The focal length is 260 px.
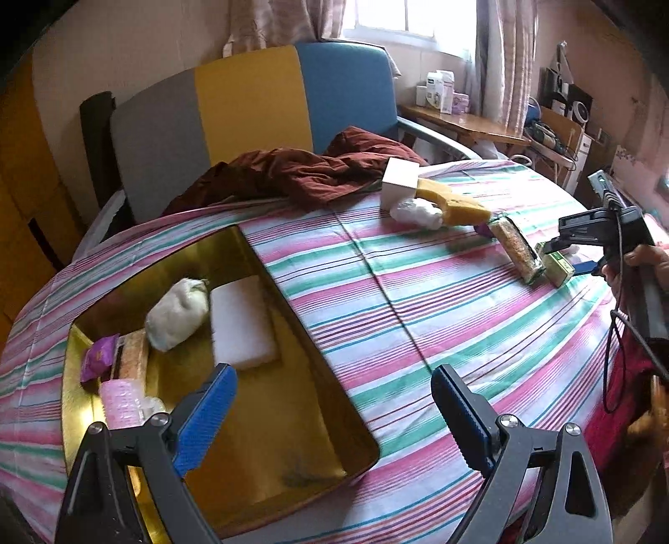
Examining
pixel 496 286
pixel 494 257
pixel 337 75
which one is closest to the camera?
pixel 496 286

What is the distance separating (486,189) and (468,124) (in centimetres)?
68.5

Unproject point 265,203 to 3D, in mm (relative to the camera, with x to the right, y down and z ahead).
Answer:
(-115, -152, 408)

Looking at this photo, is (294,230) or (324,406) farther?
(294,230)

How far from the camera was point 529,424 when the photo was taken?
160mm

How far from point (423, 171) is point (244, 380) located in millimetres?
492

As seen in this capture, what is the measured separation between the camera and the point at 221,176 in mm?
415

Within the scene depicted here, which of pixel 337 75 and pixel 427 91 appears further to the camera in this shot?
pixel 427 91

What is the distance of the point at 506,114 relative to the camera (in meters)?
1.008

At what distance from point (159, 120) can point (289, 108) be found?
0.486 meters

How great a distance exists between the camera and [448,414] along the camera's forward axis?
8.8cm

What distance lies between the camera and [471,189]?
0.448 m

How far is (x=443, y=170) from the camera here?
0.472m

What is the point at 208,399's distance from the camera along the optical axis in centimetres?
8.3

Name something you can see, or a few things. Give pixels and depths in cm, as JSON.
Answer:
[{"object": "gold tray", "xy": [259, 418], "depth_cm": 19.2}]

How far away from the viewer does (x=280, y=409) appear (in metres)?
0.197

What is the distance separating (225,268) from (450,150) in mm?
785

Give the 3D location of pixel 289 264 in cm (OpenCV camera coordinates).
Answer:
(-5.3, -3.4, 30.8)
